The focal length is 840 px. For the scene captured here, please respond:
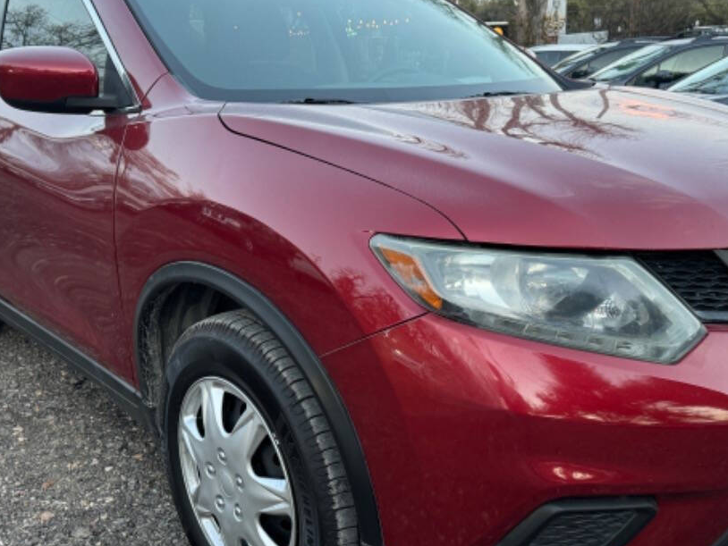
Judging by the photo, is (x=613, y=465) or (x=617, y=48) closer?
(x=613, y=465)

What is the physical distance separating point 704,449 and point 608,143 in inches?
29.0

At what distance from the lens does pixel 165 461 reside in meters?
2.19

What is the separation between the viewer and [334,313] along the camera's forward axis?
5.21 ft

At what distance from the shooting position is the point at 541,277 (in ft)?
4.87

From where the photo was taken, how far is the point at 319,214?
1649 millimetres

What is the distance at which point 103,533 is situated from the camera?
2.53m

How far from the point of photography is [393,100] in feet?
7.45

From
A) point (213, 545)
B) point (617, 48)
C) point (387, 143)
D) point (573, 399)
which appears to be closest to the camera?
point (573, 399)

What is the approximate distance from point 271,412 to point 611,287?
734 millimetres

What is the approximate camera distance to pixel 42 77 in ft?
7.04

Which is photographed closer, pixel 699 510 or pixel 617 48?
pixel 699 510

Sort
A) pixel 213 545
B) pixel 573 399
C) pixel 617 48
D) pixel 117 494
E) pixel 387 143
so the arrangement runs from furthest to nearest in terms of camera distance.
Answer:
1. pixel 617 48
2. pixel 117 494
3. pixel 213 545
4. pixel 387 143
5. pixel 573 399

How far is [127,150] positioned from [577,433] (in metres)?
1.36

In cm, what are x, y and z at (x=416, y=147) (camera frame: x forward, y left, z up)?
(173, -11, 26)

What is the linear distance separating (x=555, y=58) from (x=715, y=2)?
929 inches

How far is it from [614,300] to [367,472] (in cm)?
56

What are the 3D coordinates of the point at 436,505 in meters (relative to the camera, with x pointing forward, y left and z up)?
(1.52, -0.13, -0.43)

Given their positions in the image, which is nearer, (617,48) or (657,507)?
(657,507)

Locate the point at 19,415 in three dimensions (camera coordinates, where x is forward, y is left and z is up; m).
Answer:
(3.36, 1.36, -0.56)

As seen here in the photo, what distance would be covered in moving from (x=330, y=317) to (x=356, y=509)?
1.28ft

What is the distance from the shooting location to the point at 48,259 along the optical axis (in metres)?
2.64

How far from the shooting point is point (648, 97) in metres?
2.62
